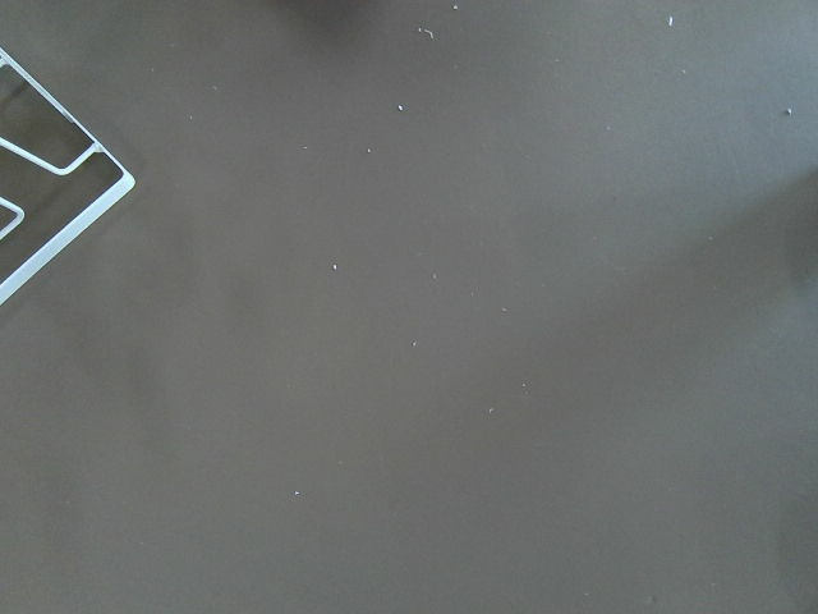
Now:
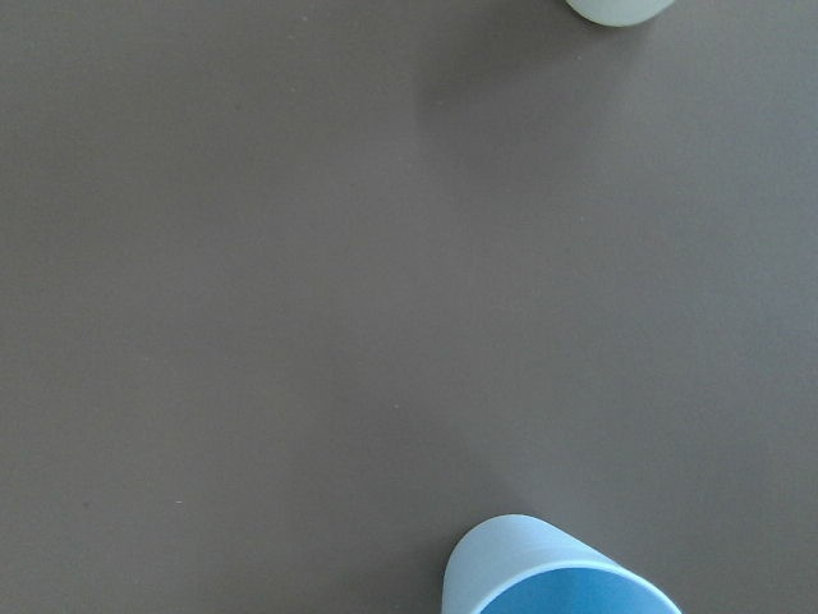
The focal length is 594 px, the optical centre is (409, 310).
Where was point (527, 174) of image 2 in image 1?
out of view
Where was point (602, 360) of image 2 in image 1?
out of view
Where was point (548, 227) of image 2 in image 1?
out of view
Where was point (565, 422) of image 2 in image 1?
out of view
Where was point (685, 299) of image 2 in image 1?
out of view
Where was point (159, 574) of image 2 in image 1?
out of view
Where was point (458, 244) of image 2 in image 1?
out of view
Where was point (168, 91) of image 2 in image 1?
[630, 298]
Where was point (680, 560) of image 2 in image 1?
out of view
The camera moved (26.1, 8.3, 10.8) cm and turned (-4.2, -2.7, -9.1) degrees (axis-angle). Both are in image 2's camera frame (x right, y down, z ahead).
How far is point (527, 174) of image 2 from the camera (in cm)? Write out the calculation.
Match in image 1: out of view, so can't triangulate
Estimated depth ≈ 26.2 cm
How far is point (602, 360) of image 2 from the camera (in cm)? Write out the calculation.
Match in image 1: out of view, so can't triangulate
Estimated depth ≈ 25.9 cm
